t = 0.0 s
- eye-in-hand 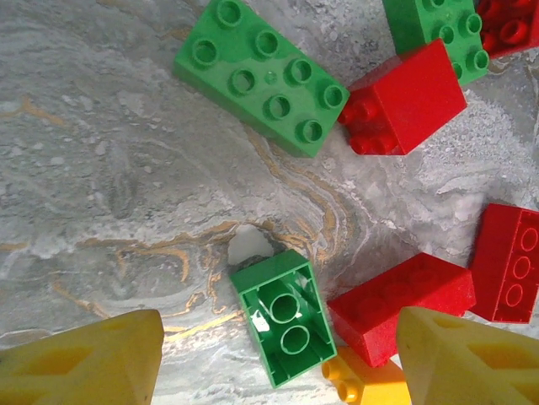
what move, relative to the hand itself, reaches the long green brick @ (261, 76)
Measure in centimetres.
0.7 cm left, 6.1 cm up, 6.1 cm forward

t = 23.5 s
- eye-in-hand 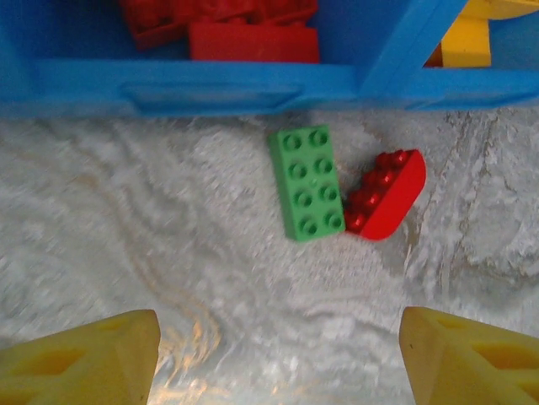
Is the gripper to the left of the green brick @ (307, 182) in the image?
yes

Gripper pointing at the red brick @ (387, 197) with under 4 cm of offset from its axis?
no

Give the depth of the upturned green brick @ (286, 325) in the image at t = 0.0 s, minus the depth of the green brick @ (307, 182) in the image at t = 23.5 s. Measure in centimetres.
-4.7 cm

